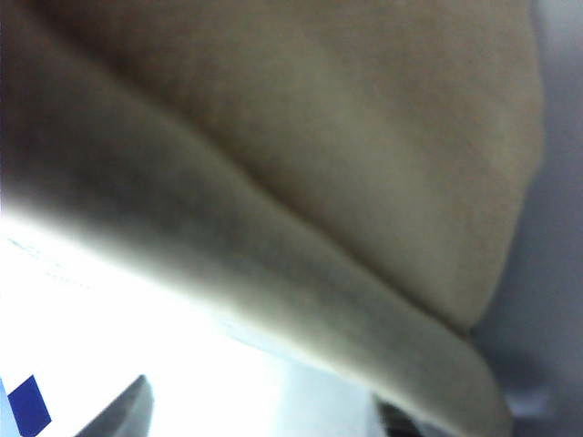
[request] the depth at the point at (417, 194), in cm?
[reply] 9.7 cm
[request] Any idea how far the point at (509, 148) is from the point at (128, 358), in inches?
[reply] 7.8 in
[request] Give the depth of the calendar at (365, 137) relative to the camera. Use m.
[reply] 0.093 m
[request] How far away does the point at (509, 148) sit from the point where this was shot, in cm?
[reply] 9.5 cm
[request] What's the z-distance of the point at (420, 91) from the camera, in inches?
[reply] 3.9 in
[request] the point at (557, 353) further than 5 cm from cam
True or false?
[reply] true
